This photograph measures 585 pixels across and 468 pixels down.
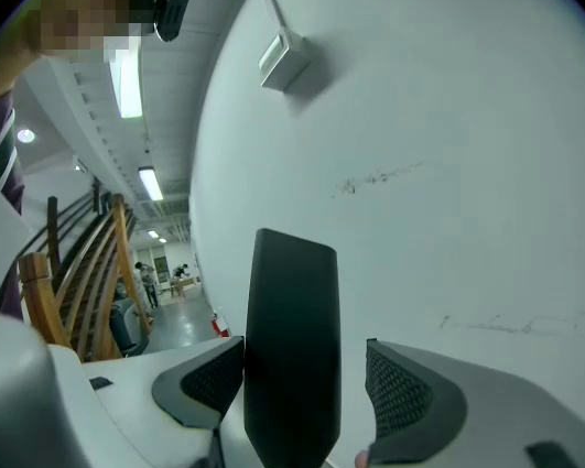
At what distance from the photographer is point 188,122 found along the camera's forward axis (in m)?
1.66

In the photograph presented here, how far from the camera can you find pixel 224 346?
81mm

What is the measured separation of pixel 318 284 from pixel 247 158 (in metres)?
0.43

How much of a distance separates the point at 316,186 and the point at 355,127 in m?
0.10

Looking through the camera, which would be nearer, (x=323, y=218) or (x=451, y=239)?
(x=451, y=239)

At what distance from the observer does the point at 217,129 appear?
721 millimetres

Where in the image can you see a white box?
[283,58]

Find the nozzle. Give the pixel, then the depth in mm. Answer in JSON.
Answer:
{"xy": [293, 356], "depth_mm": 88}

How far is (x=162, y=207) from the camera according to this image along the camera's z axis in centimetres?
309.5

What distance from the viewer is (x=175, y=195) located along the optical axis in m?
2.93

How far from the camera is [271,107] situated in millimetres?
313

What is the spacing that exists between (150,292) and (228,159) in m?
4.97

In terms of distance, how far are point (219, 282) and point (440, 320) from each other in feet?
4.04

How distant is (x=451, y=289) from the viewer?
0.11 m

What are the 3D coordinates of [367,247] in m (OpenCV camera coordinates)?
(0.088, 0.014, 0.184)

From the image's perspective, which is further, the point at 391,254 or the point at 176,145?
the point at 176,145

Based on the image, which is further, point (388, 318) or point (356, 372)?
point (356, 372)

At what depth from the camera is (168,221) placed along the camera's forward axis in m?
3.82

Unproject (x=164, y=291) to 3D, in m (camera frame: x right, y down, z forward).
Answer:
(-3.836, 1.588, 4.102)
